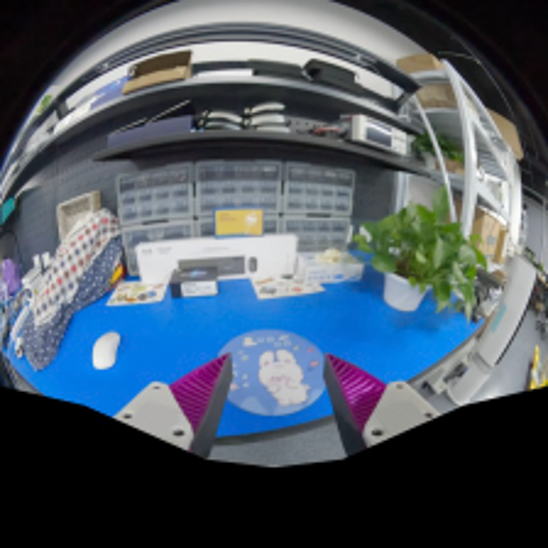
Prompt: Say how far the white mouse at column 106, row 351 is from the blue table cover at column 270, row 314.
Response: Best guess: 41.9 cm.

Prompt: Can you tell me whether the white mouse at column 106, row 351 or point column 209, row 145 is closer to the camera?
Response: the white mouse at column 106, row 351

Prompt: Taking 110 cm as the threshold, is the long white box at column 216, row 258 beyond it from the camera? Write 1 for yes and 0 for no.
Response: 0

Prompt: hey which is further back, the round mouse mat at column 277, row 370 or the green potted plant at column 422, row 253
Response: The farther one is the green potted plant.

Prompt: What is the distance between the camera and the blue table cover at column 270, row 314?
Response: The blue table cover at column 270, row 314 sits about 54.1 cm away.

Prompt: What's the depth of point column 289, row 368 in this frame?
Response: I'd say 37.8 cm.

